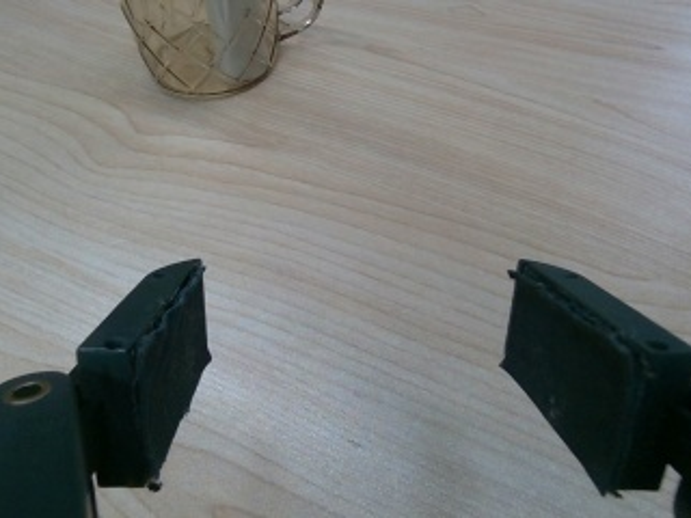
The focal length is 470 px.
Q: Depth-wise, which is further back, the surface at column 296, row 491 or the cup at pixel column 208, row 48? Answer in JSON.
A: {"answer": "cup at pixel column 208, row 48"}
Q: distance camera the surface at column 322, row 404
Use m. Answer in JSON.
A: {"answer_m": 0.146}
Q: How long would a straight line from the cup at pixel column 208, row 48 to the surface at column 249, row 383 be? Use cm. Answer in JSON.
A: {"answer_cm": 15.2}
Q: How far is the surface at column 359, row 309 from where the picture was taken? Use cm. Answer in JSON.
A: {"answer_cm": 16.5}
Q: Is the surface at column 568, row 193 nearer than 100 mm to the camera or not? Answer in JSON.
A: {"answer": false}
